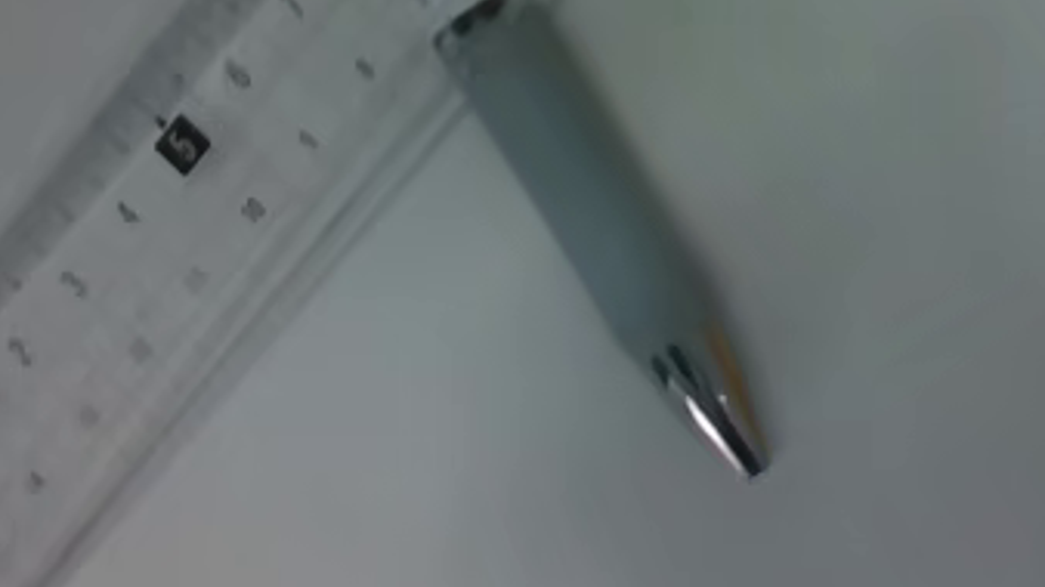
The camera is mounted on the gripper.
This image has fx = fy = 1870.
The estimated length of the pen @ (601,242) is 2.2 in.
The breadth of the pen @ (601,242) is about 0.4 in.
Seen from the camera, the pen @ (601,242) lies at a depth of 7.6 in.
